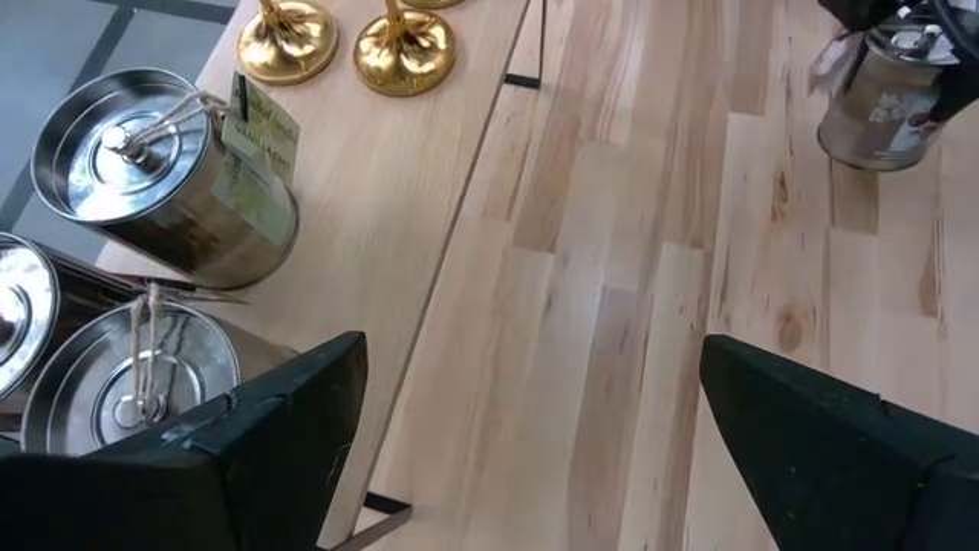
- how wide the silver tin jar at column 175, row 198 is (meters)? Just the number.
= 0.064
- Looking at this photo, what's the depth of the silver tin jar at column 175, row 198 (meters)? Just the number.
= 0.198
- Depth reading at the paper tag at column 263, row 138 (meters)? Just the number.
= 0.238
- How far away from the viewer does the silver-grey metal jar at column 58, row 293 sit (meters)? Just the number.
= 0.186
